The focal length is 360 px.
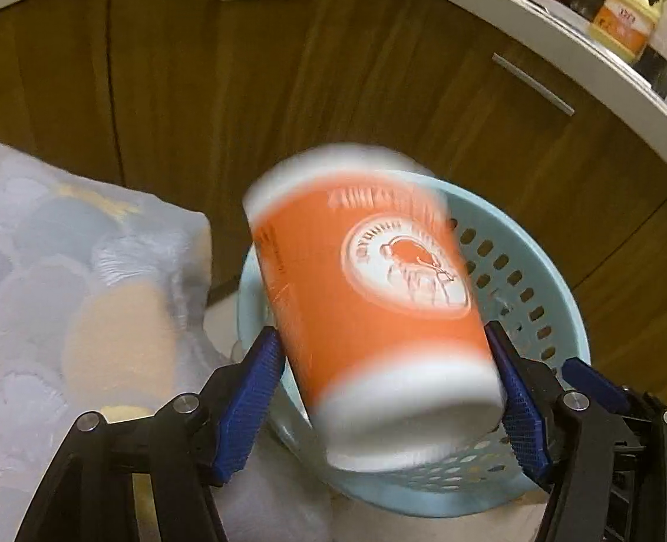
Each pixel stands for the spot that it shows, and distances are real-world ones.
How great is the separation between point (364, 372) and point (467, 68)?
0.532 m

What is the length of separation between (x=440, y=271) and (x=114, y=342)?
11.7cm

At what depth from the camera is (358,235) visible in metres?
0.102

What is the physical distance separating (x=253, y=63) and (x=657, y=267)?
0.642 meters

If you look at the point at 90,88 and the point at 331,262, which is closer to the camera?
the point at 331,262

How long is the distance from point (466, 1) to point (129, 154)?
1.685 ft

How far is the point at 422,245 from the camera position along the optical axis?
0.103 metres

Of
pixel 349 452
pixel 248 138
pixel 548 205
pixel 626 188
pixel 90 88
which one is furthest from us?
pixel 248 138

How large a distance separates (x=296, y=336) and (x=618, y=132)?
478mm

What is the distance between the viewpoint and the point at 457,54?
45.7 centimetres

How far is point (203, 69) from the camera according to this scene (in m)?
0.383

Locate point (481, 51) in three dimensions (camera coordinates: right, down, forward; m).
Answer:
(0.209, -0.321, 0.426)

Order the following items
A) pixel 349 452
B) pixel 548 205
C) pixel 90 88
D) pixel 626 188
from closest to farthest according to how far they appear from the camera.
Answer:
1. pixel 349 452
2. pixel 90 88
3. pixel 626 188
4. pixel 548 205

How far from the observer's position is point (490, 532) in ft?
1.821

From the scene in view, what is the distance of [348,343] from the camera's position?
0.295ft

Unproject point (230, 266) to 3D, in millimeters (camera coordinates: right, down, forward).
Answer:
(-233, -7, 796)

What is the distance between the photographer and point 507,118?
1.482ft

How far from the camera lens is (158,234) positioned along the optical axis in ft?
0.531

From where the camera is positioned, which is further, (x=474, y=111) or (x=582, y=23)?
(x=582, y=23)

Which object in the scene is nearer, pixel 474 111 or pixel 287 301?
pixel 287 301

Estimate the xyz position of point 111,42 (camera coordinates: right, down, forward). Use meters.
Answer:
(-0.244, -0.226, 0.269)

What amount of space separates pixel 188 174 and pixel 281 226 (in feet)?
1.516

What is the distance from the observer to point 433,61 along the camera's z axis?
1.618ft
